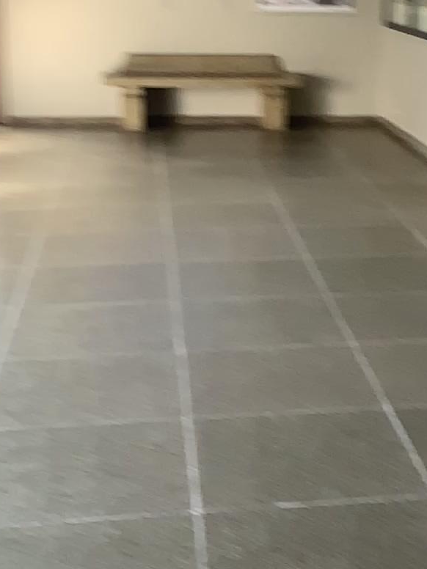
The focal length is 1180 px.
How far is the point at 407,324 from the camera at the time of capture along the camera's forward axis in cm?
487

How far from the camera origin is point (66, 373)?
4.37m

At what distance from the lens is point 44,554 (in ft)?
10.2

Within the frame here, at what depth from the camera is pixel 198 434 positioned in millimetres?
3816

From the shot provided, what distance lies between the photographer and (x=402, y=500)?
3.34 m
